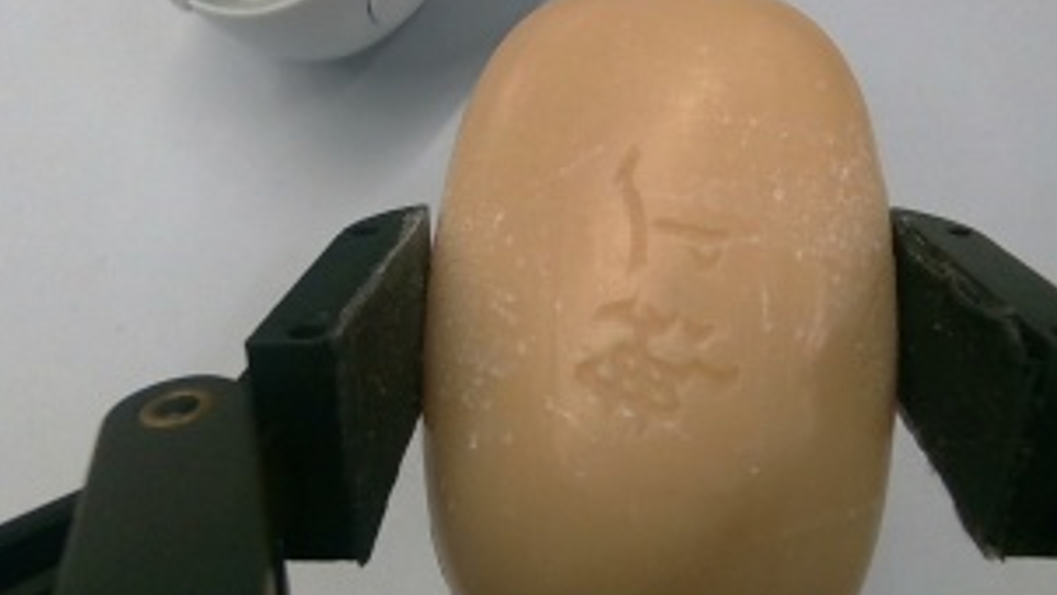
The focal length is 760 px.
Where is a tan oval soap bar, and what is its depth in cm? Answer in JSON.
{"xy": [659, 334], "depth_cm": 7.7}
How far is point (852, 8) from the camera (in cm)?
22.1
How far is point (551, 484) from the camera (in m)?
0.08
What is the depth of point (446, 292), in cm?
8.7
